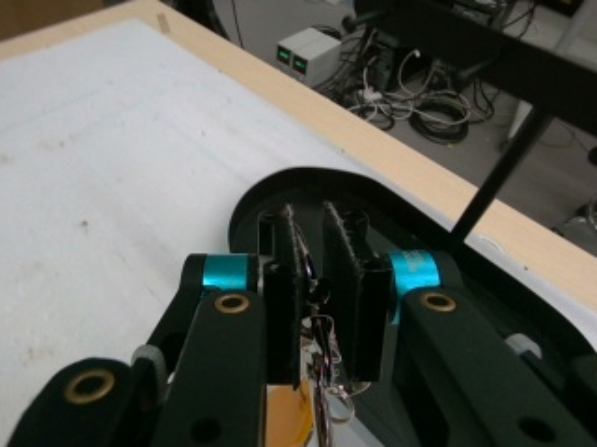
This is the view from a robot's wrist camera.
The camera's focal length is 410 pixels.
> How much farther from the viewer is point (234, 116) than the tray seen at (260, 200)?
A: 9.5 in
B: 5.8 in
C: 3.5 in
C
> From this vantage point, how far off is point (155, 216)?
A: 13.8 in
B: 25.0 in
A
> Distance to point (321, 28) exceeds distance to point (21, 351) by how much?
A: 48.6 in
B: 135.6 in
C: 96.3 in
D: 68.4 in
D
